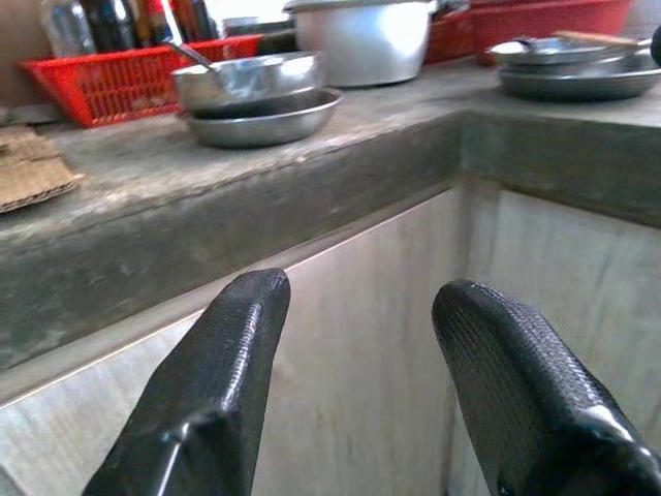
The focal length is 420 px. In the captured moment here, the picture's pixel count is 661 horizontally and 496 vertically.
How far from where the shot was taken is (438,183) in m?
0.463

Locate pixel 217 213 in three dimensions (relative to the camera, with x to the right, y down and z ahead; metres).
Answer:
(-0.084, -0.023, 0.304)

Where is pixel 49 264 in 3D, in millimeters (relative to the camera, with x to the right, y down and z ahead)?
(-168, 11, 246)

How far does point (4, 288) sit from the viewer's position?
0.237 metres

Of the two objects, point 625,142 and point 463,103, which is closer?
point 625,142

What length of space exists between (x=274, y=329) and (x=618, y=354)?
0.496 m

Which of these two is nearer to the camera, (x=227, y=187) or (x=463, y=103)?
(x=227, y=187)

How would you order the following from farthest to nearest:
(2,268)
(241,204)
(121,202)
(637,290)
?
(637,290), (241,204), (121,202), (2,268)

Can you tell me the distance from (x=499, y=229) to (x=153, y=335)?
0.391 meters

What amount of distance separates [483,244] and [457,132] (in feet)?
0.493

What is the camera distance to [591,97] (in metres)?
0.422

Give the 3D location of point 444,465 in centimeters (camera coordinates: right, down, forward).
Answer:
(21.0, 41.5, 78.6)

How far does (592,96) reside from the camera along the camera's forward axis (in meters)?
0.420

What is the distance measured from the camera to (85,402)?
0.944 feet

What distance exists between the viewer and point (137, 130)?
495 mm

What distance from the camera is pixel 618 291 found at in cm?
42.4

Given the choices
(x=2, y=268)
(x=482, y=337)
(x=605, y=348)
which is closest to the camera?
(x=482, y=337)

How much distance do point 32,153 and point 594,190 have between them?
20.64 inches

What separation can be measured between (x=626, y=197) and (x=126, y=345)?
0.426 m

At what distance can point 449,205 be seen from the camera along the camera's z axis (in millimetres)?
488

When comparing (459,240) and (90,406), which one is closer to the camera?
(90,406)

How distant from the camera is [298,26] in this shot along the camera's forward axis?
621 millimetres

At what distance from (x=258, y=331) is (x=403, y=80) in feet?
2.086
